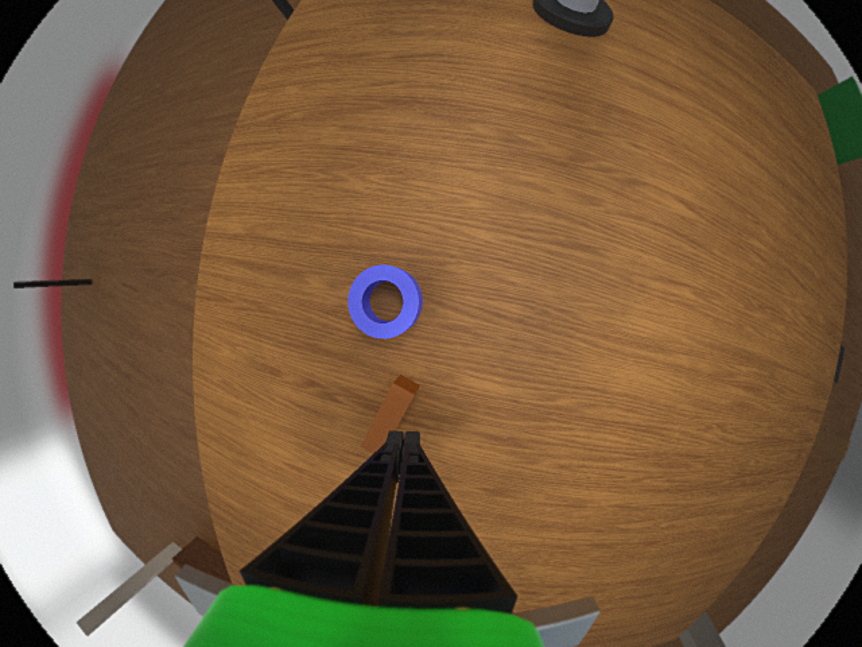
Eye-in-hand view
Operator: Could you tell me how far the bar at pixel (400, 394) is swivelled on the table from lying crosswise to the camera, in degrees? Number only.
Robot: 63
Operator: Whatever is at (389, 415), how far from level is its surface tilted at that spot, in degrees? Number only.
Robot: 0
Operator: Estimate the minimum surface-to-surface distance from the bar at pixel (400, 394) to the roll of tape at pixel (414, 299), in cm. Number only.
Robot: 3.3
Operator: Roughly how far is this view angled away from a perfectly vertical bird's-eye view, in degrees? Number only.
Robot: 9
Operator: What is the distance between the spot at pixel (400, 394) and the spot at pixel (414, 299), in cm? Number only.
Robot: 7.0
